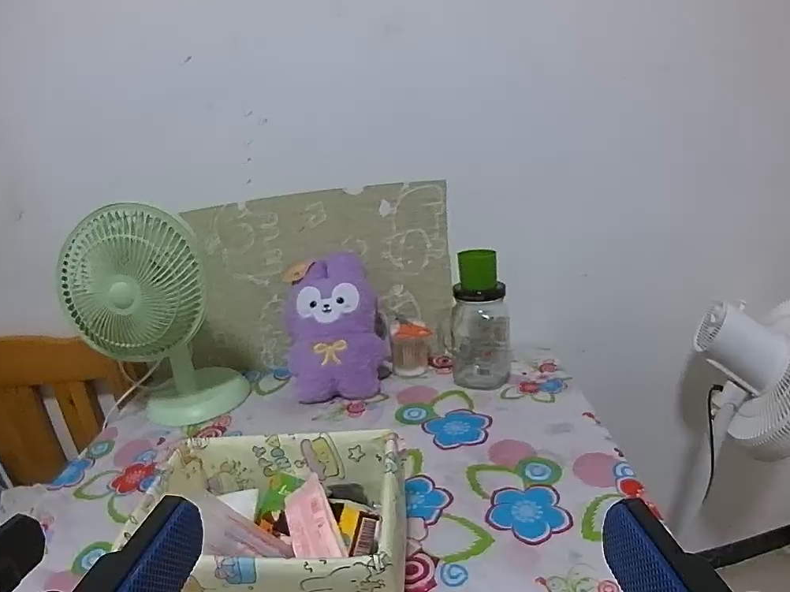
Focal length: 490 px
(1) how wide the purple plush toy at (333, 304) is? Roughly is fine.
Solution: About 13 cm across.
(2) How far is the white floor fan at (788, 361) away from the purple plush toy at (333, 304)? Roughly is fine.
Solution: Best guess: 72 cm.
